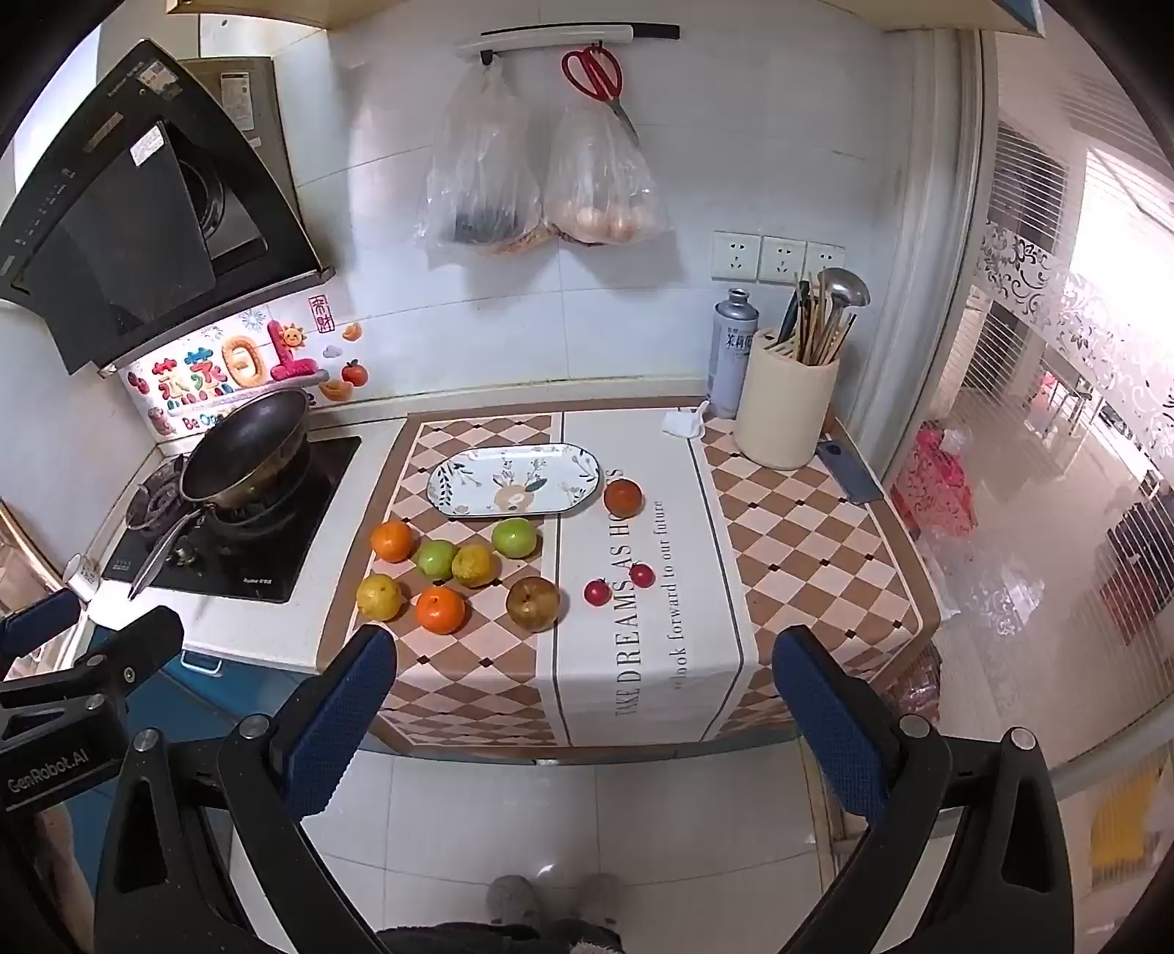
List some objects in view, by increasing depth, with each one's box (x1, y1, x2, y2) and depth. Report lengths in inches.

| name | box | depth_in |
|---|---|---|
| clear plastic bag | [417, 59, 542, 254] | 20.4 |
| brown round fruit | [506, 576, 561, 632] | 20.5 |
| clear plastic bag | [545, 101, 669, 245] | 20.9 |
| orange fruit | [416, 586, 466, 635] | 20.9 |
| yellow fruit | [357, 573, 404, 622] | 21.2 |
| red small fruit | [583, 579, 611, 607] | 22.4 |
| yellow fruit | [452, 542, 498, 588] | 22.7 |
| red small fruit | [629, 563, 656, 589] | 23.1 |
| green fruit | [415, 540, 458, 581] | 23.2 |
| green fruit | [492, 517, 538, 559] | 24.2 |
| orange fruit | [370, 520, 415, 563] | 24.3 |
| black gas stove | [103, 437, 360, 603] | 25.6 |
| beige utensil holder | [733, 332, 839, 470] | 25.6 |
| brown round fruit | [603, 478, 643, 520] | 25.7 |
| metal spray can | [707, 288, 759, 418] | 27.5 |
| white floral tray | [426, 444, 600, 517] | 29.1 |
| black frying pan | [129, 388, 309, 599] | 29.3 |
| red small fruit | [340, 360, 369, 387] | 33.2 |

